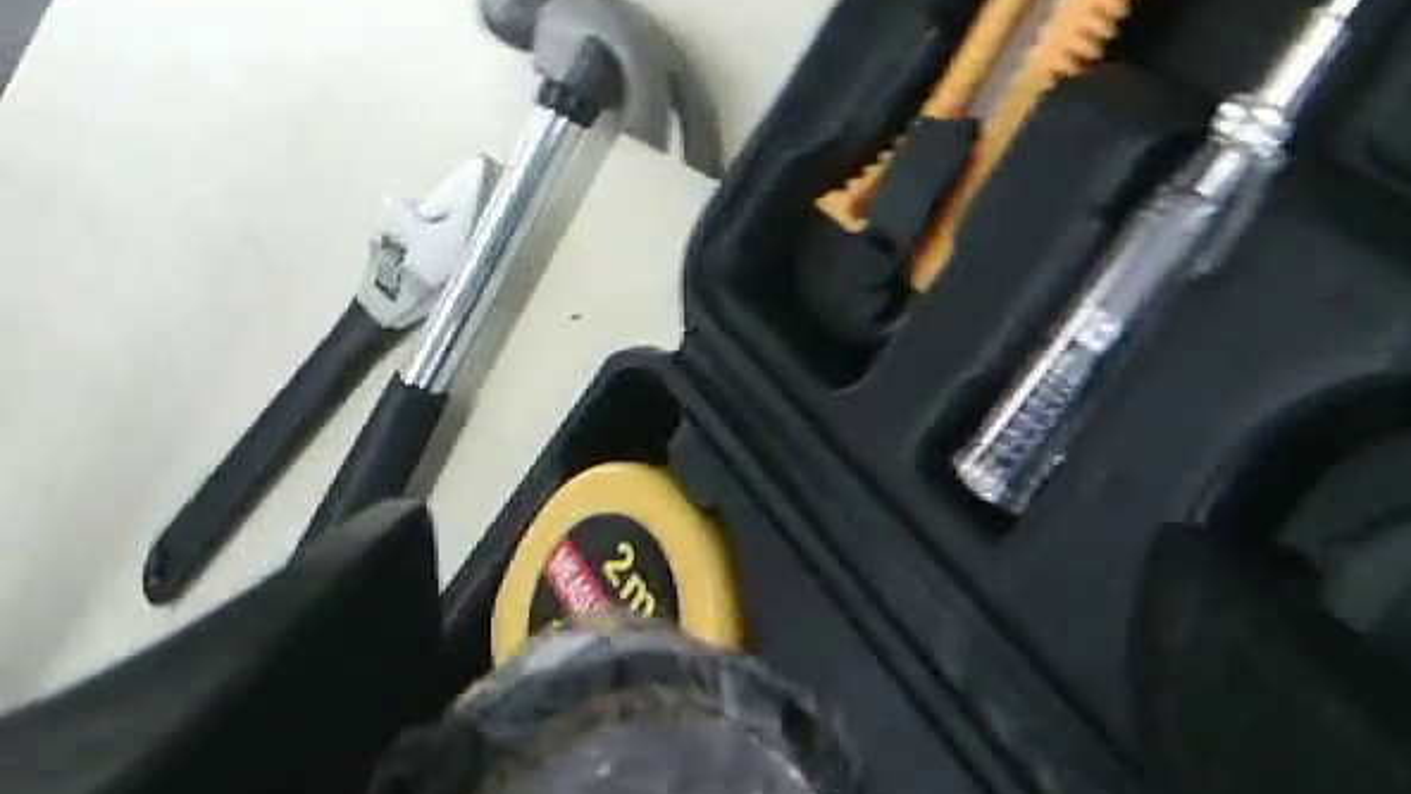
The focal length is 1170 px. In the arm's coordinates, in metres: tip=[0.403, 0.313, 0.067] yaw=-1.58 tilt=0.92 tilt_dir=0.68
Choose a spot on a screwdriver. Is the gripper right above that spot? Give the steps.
Screwdriver: pixel (1147, 268)
Going straight down, the gripper lands at: (1035, 650)
Error right in the picture ≈ 0.019 m
Error up in the picture ≈ 0.053 m
Picture right, in the arm's axes = (cos(yaw), sin(yaw)) = (cos(-1.58), sin(-1.58)) = (-0.009, -1.000)
Picture up, in the arm's axes = (-sin(yaw), cos(yaw)) = (1.000, -0.009)
Move = error right * picture right + error up * picture up = 0.019 * (-0.009, -1.000) + 0.053 * (1.000, -0.009) = (0.053, -0.019) m
Goal = tip + move = (0.403, 0.313) + (0.053, -0.019) = (0.456, 0.294) m
Length of the move = sqrt(0.053^2 + (-0.019)^2) = 0.056 m
Lined up (within 0.02 m)? 0.056 >= 0.02, so no
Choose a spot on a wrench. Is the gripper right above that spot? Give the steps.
Wrench: pixel (301, 418)
Going straight down, the gripper lands at: (1035, 650)
Error right in the picture ≈ -0.243 m
Error up in the picture ≈ 0.067 m
Picture right, in the arm's axes = (cos(yaw), sin(yaw)) = (cos(-1.58), sin(-1.58)) = (-0.009, -1.000)
Picture up, in the arm's axes = (-sin(yaw), cos(yaw)) = (1.000, -0.009)
Move = error right * picture right + error up * picture up = -0.243 * (-0.009, -1.000) + 0.067 * (1.000, -0.009) = (0.069, 0.242) m
Goal = tip + move = (0.403, 0.313) + (0.069, 0.242) = (0.472, 0.555) m
Length of the move = sqrt(0.069^2 + 0.242^2) = 0.252 m
Lined up (within 0.02 m)? 0.252 >= 0.02, so no
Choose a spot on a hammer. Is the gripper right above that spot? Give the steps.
Hammer: pixel (513, 211)
Going straight down, the gripper lands at: (1035, 650)
Error right in the picture ≈ -0.152 m
Error up in the picture ≈ 0.111 m
Picture right, in the arm's axes = (cos(yaw), sin(yaw)) = (cos(-1.58), sin(-1.58)) = (-0.009, -1.000)
Picture up, in the arm's axes = (-sin(yaw), cos(yaw)) = (1.000, -0.009)
Move = error right * picture right + error up * picture up = -0.152 * (-0.009, -1.000) + 0.111 * (1.000, -0.009) = (0.112, 0.151) m
Goal = tip + move = (0.403, 0.313) + (0.112, 0.151) = (0.515, 0.464) m
Length of the move = sqrt(0.112^2 + 0.151^2) = 0.188 m
Lined up (within 0.02 m)? 0.188 >= 0.02, so no
